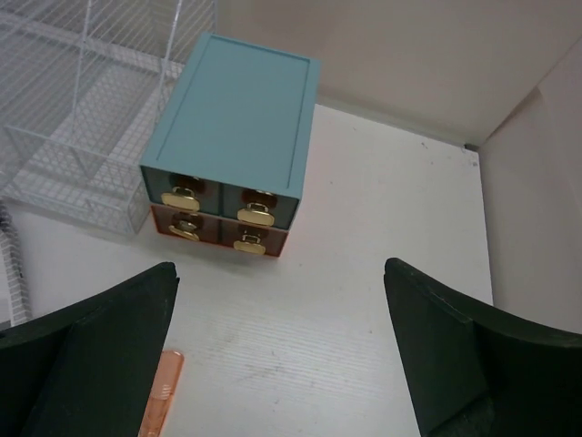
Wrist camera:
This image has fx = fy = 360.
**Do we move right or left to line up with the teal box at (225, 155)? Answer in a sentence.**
To bring the tool in line with the teal box at (225, 155), nudge it left.

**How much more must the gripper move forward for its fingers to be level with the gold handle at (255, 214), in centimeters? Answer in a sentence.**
Along the gripper's pointing direction, the gold handle at (255, 214) lies ahead of the fingertips by 16.3 centimeters.

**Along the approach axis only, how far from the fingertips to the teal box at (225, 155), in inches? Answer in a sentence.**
Looking down the gripper's axis, the fingertips are behind the teal box at (225, 155) by 8.3 inches.

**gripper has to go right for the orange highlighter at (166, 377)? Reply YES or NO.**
NO

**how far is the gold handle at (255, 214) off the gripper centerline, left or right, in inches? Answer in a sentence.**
Laterally, the gold handle at (255, 214) lies away from the gripper tips by 1.3 inches left.

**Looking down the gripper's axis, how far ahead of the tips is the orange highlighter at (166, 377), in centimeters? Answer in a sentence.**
The approach depth from the fingertips to the orange highlighter at (166, 377) is about 3.6 centimeters.

